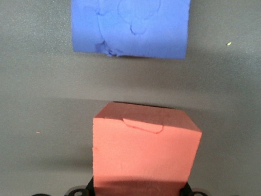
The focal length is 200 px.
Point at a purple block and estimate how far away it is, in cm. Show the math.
Pixel: (131, 18)
Endpoints: (71, 21), (188, 21)
Size in the image = 188 - 71 = 117 px
Physical size ≈ 6.0 cm
Depth = focal length × physical size / size in the image = 200 × 6.0 / 117 = 10.3 cm
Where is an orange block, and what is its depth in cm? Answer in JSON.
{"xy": [143, 161], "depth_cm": 12.1}
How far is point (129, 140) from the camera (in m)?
0.115
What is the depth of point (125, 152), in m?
0.118
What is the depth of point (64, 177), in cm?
19.1
